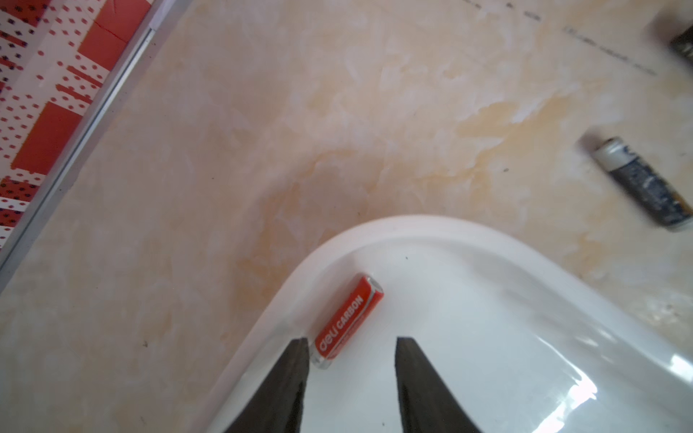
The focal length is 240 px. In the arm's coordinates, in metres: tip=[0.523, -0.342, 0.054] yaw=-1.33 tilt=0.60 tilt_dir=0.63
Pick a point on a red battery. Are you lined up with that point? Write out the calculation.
Red battery: at (357, 307)
Spot straight below the gripper: (363, 325)
Error right in the image ≈ -0.003 m
Error up in the image ≈ 0.009 m
Image right, in the arm's axes = (cos(yaw), sin(yaw)) = (cos(-1.33), sin(-1.33)) = (0.238, -0.971)
Image up, in the arm's axes = (-sin(yaw), cos(yaw)) = (0.971, 0.238)
Move = error right * image right + error up * image up = -0.003 * (0.238, -0.971) + 0.009 * (0.971, 0.238) = (0.008, 0.005) m
Goal = tip + move = (0.523, -0.342) + (0.008, 0.005) = (0.531, -0.337) m
Length of the move = sqrt(0.008^2 + 0.005^2) = 0.009 m
Lined up (within 0.02 m)? 0.009 < 0.02, so yes
